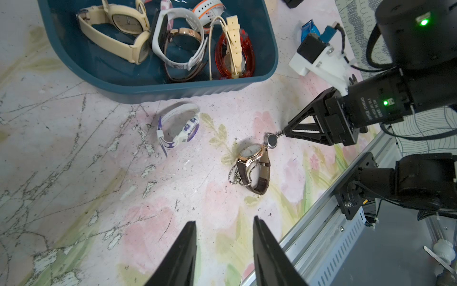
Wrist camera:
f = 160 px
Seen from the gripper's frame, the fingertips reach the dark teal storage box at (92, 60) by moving fifteen centimetres left, eight centimetres up and fourteen centimetres forward.
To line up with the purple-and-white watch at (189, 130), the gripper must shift left.
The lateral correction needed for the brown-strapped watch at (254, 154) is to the right.
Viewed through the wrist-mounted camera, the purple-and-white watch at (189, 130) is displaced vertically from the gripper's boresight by one centimetre up.
